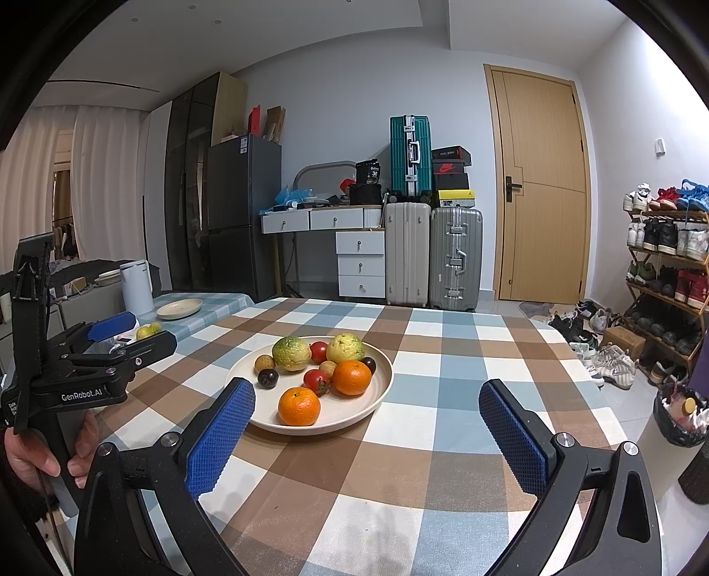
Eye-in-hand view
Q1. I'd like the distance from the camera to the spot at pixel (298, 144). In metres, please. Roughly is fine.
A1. 2.17

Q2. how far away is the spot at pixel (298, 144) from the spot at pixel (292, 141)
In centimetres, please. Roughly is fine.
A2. 8

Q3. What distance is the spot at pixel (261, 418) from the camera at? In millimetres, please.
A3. 251

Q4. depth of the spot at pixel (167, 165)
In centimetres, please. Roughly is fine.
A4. 205

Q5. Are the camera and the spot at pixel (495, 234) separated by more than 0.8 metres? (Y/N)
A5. Y

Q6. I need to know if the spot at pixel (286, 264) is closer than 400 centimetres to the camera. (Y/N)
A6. Y

